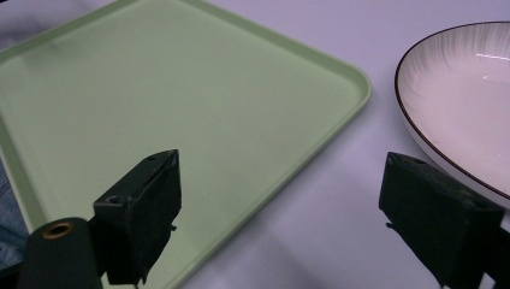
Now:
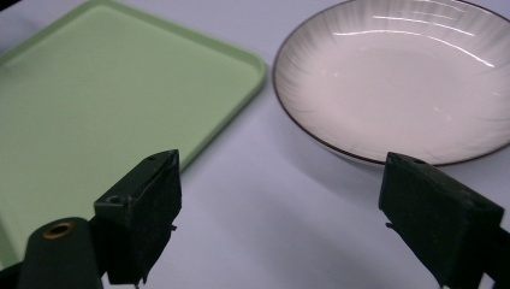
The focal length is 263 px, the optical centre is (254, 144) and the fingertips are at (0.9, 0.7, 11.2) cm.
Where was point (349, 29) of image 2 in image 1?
[465, 55]
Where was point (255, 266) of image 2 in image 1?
out of view
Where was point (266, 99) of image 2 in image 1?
[370, 121]
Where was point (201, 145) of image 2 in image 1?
[297, 164]
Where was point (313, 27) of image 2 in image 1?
[429, 47]
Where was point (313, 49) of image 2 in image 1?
[426, 73]
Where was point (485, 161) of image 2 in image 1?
out of view
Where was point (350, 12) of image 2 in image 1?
[471, 36]
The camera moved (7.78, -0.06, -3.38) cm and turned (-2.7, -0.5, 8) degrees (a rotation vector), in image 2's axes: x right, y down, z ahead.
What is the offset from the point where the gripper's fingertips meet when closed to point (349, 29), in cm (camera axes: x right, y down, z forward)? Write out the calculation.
In image 1: (465, 55)
Lens distortion: small
Without the rotation = (465, 55) rotated by (2.7, 0.5, -8) degrees = (457, 11)
Shift in x = 457 − 349 = 108 px
Pixels from centre = 457 − 254 = 203 px
Depth = (focal length × move right − pixels from centre × move ahead) / shift = (263 × 7.78 − 203 × (-3.38)) / 108 = (2046.14 − (-686.14)) / 108 = 2732.28 / 108 = 25.3 cm
Right of the camera ≈ 9.3 cm
Down from the camera ≈ -11.2 cm
Offset = (right, down, depth) − fingertips = (9.3, -11.2, 25.3) − (0.9, 0.7, 11.2) = (8.4, -11.9, 14.1) cm
If I closed now, would that point be between the fingertips? no
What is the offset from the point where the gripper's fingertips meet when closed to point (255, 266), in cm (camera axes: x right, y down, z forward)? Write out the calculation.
In image 1: out of view, so can't triangulate
Depth ≈ 16.4 cm
Right of the camera = (x − centre x) × depth / focal length = (255 − 254) × 16.4 / 263 = 0.1 cm
Down from the camera = (y − centre y) × depth / focal length = (266 − 144) × 16.4 / 263 = 7.6 cm
Offset = (right, down, depth) − fingertips = (0.1, 7.6, 16.4) − (0.9, 0.7, 11.2) = (-0.8, 6.9, 5.2) cm
If I closed now, would that point be between the fingertips? no
